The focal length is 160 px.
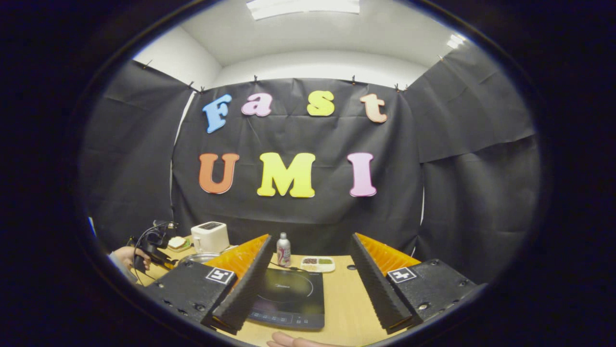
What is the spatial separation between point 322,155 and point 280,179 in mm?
317

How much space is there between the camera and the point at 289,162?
3.222 feet

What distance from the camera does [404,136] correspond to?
37.55 inches

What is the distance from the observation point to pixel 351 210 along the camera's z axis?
90.1cm

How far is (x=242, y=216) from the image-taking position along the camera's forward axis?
2.981 feet

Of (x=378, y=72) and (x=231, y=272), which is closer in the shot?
(x=231, y=272)

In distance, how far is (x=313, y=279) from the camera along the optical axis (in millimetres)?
458

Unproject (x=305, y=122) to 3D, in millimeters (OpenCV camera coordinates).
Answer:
(-34, -440, 1024)

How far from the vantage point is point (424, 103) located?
2.647 ft

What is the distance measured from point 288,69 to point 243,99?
2.213 ft

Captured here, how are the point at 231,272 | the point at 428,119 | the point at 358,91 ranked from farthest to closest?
the point at 358,91
the point at 428,119
the point at 231,272

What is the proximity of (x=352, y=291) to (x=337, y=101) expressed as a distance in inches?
51.51

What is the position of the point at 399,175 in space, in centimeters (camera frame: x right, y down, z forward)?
(59.3, -1.4, 90.5)

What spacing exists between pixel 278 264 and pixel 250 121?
1044 mm

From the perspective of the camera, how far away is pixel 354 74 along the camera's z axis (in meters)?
1.151

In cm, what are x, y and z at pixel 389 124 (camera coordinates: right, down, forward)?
(58.3, -44.3, 97.6)

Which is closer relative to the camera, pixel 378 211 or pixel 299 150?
pixel 378 211

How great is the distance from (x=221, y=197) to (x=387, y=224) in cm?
111.0

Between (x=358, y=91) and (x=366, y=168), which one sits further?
(x=358, y=91)

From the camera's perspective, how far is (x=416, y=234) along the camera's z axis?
0.826 m

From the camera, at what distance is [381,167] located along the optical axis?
0.916 meters

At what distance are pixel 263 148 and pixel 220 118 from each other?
18.06 inches

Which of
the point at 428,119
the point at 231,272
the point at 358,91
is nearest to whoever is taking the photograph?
the point at 231,272
